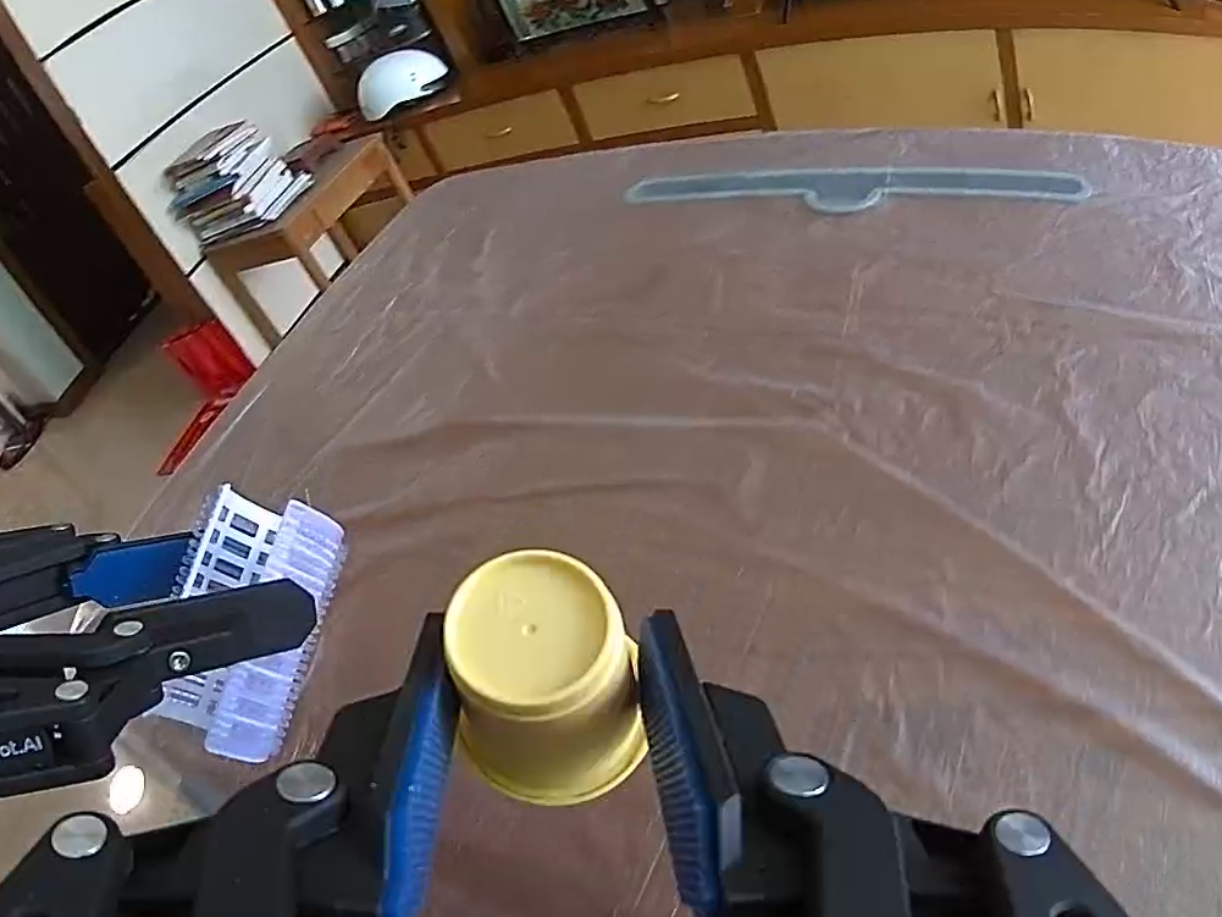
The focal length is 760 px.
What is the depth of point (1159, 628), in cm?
16.3
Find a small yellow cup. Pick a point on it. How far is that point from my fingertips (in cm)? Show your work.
Where the fingertips would meet: pixel (559, 674), depth ≈ 12.9 cm
Small yellow cup: pixel (547, 678), depth ≈ 10.1 cm
Ahead = object depth − fingertip depth = 10.1 − 12.9 = -2.8 cm
Right of the fingertips ≈ -0.2 cm
Down from the fingertips ≈ -0.8 cm
Straight-line distance = √(ahead² + right² + down²) = √((-2.8)² + (-0.2)² + (-0.8)²) = 2.9 cm
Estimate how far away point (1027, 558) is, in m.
0.197
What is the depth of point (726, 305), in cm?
33.0
